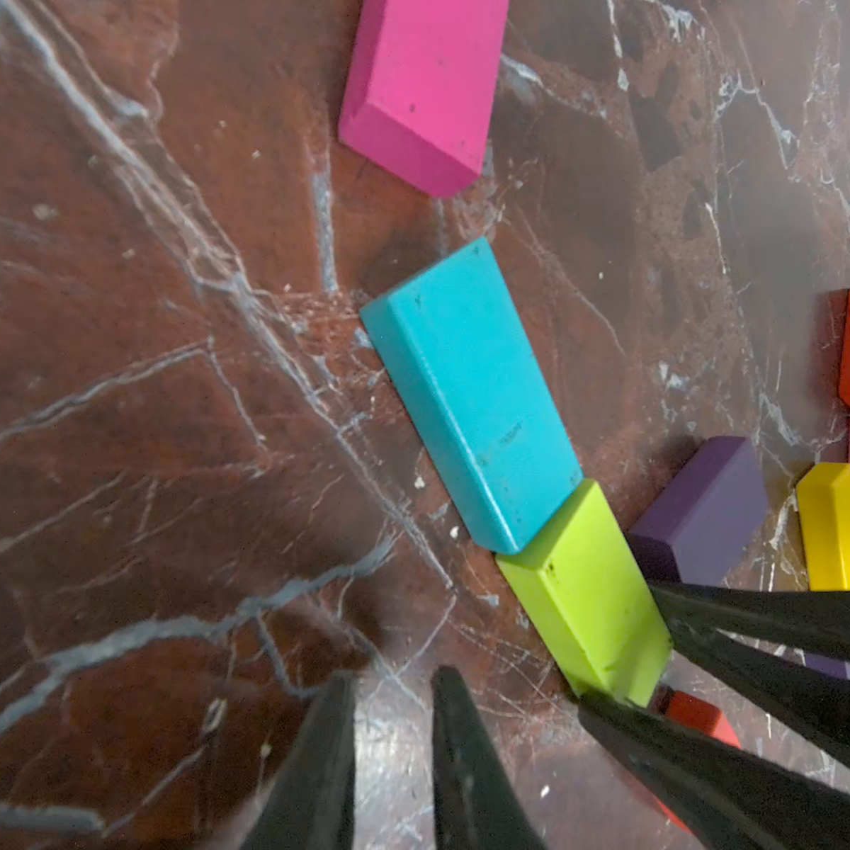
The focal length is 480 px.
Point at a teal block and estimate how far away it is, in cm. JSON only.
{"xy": [448, 334], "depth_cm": 9.7}
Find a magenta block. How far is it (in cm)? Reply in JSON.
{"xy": [428, 45], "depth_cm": 9.5}
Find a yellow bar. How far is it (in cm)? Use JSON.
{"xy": [830, 506], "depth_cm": 21.2}
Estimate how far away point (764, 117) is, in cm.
20.8
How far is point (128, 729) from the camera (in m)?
0.079
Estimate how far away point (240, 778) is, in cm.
8.9
